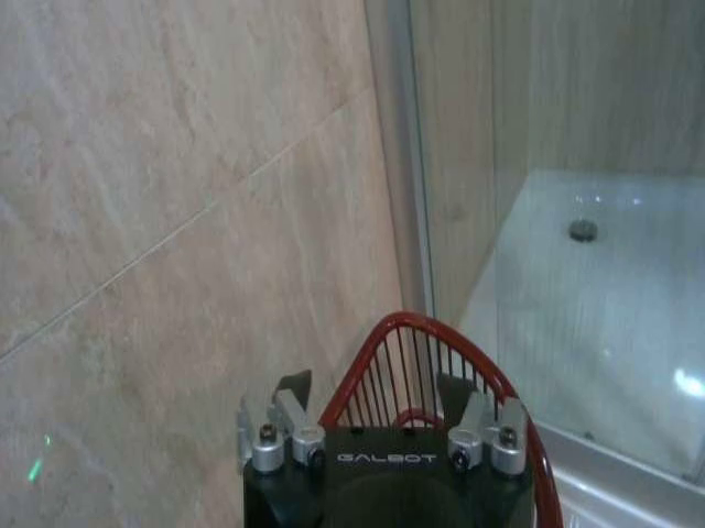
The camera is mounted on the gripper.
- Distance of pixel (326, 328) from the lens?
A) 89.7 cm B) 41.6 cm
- B)
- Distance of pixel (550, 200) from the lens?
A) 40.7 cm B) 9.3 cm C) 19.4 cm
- A)
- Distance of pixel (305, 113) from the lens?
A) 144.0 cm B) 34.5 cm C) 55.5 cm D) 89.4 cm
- B)
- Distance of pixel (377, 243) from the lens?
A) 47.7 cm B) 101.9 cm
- A)
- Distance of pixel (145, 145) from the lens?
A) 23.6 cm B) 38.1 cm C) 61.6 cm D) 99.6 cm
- A)
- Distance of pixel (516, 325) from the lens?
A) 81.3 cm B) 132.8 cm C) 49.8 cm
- C)
